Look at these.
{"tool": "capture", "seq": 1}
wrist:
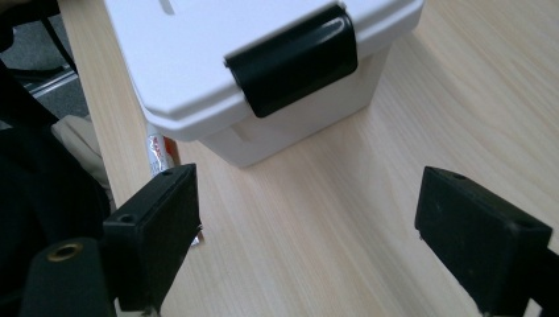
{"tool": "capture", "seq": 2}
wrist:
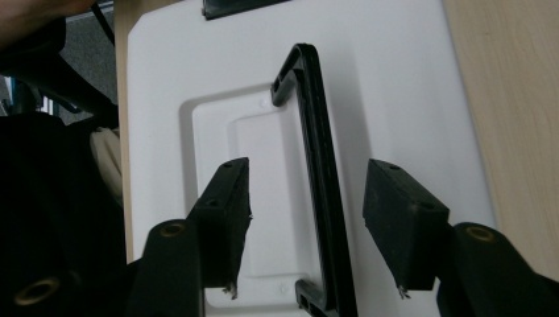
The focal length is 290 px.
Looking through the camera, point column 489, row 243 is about 0.063 m away.
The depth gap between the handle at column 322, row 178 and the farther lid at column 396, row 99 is 0.036 m.
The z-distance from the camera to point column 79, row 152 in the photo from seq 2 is 0.403 m.
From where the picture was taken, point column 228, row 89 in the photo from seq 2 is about 0.152 m away.
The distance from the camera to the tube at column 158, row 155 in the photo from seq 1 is 0.286 m.
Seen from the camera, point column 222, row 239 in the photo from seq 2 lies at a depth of 0.072 m.
